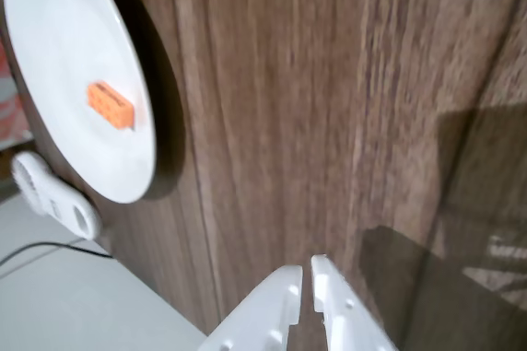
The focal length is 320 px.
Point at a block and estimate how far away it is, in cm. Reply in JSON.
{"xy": [111, 106], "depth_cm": 22.1}
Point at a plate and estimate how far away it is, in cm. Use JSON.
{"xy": [54, 20], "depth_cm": 24.7}
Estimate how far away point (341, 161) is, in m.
0.138
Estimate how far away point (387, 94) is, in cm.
11.5
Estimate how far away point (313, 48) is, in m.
0.129
